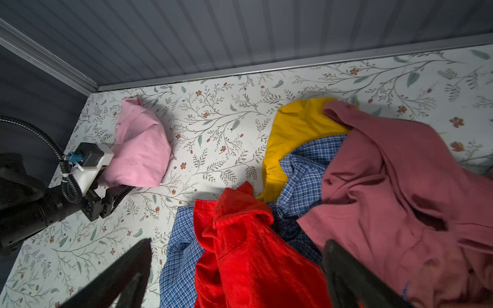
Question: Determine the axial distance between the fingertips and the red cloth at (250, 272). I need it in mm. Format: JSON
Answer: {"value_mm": 48}

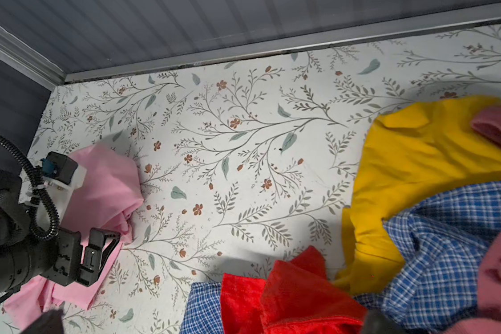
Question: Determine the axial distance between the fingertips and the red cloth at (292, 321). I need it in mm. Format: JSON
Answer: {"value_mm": 82}

